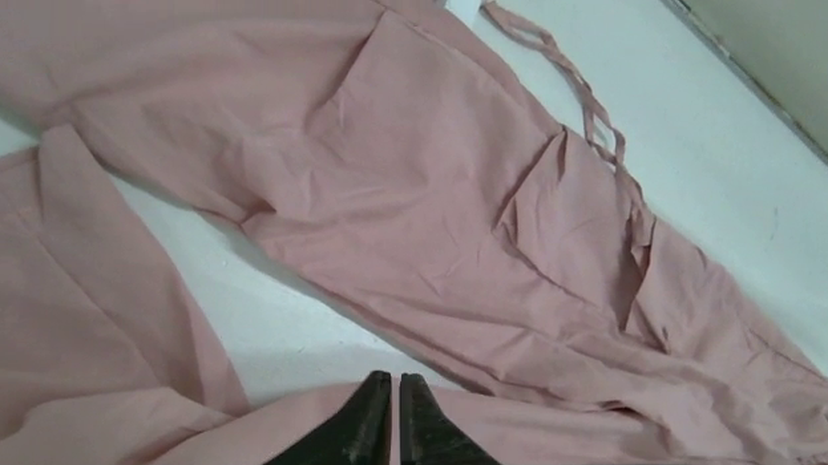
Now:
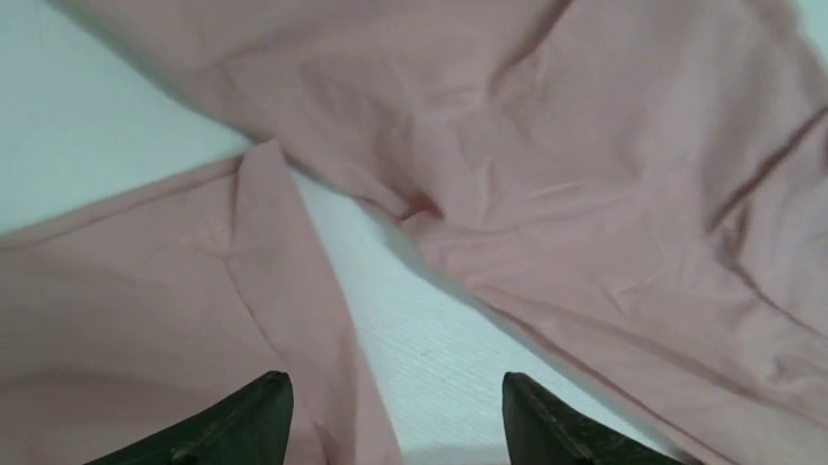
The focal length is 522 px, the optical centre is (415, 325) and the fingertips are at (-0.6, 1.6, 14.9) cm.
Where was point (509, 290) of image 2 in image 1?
[341, 277]
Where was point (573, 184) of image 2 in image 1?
[378, 187]
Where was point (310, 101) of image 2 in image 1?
[152, 135]
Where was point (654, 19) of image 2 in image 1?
[416, 74]
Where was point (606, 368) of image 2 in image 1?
[431, 335]
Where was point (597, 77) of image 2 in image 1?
[384, 114]
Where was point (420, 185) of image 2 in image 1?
[254, 191]
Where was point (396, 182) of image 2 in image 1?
[235, 194]
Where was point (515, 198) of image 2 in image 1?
[333, 197]
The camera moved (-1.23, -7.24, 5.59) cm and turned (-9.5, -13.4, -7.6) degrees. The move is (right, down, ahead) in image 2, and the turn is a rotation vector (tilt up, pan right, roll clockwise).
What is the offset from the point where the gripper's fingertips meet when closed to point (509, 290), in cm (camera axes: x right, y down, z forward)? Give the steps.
Same point in image 1: (341, 277)
Lens distortion: small
With the camera's turn undone = (341, 277) rotated by (9.5, 13.4, 7.6) degrees = (476, 186)
Disparity in y = 186 − 290 = -104 px
Pixels from centre = 186 − 325 = -139 px
Depth = (focal length × move down − pixels from centre × move ahead) / disparity = (522 × (-7.24) − (-139) × 5.59) / (-104) = (-3779.28 − (-777.01)) / (-104) = -3002.27 / (-104) = 28.9 cm
Right of the camera = (x − centre x) × depth / focal length = (509 − 415) × 28.9 / 522 = 5.2 cm
Down from the camera = (y − centre y) × depth / focal length = (290 − 325) × 28.9 / 522 = -1.9 cm
From the fingertips = (right, down, depth) − fingertips = (5.2, -1.9, 28.9) − (-0.6, 1.6, 14.9) = (5.8, -3.5, 14.0) cm
Is that point where the fingertips would close? no
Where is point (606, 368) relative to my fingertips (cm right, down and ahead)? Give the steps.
Same point in image 1: (431, 335)
Lens distortion: small
With the camera's turn undone = (431, 335) rotated by (9.5, 13.4, 7.6) degrees = (562, 257)
Disparity in y = 257 − 368 = -111 px
Pixels from centre = 257 − 325 = -68 px
Depth = (focal length × move down − pixels from centre × move ahead) / disparity = (522 × (-7.24) − (-68) × 5.59) / (-111) = (-3779.28 − (-380.12)) / (-111) = -3399.16 / (-111) = 30.6 cm
Right of the camera = (x − centre x) × depth / focal length = (606 − 415) × 30.6 / 522 = 11.2 cm
Down from the camera = (y − centre y) × depth / focal length = (368 − 325) × 30.6 / 522 = 2.5 cm
From the fingertips = (right, down, depth) − fingertips = (11.2, 2.5, 30.6) − (-0.6, 1.6, 14.9) = (11.8, 0.9, 15.7) cm
Is that point where the fingertips would close? no
